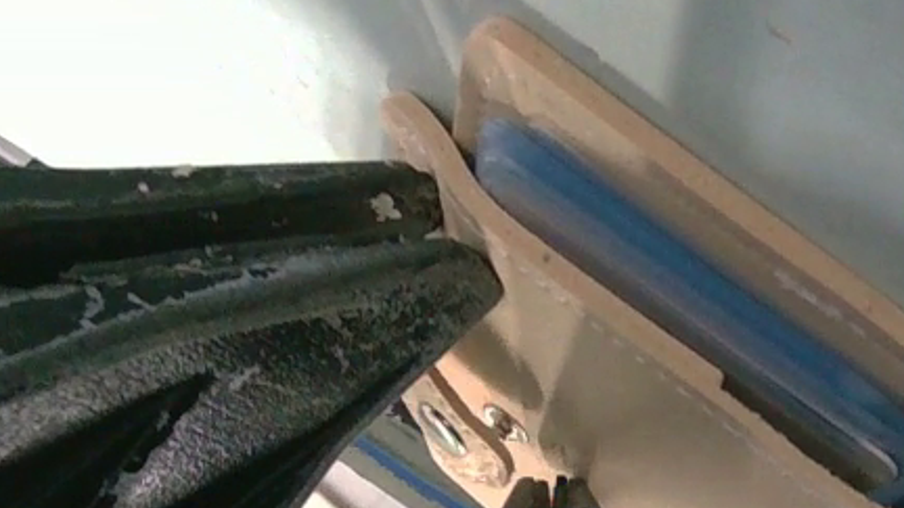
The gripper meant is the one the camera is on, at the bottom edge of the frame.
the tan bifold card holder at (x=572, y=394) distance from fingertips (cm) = 3.8
